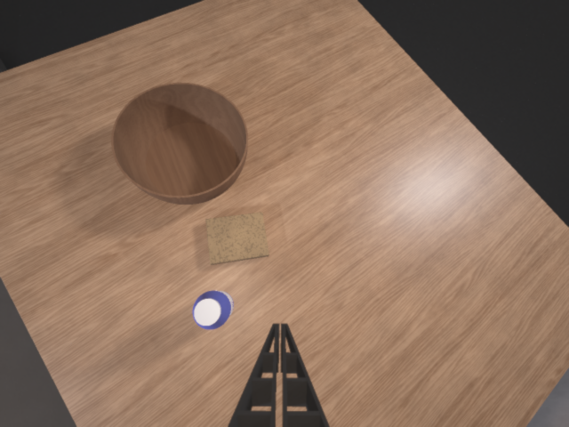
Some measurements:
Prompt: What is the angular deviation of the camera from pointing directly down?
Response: 18°

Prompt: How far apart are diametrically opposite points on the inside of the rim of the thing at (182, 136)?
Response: 21 cm

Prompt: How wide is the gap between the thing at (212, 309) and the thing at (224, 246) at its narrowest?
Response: 5 cm

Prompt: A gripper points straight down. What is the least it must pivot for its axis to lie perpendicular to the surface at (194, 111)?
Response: 69°

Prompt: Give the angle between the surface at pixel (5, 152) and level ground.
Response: 0°

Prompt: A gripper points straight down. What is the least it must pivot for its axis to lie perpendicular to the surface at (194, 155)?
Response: 0°

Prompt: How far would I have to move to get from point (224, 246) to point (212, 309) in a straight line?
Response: 16 cm

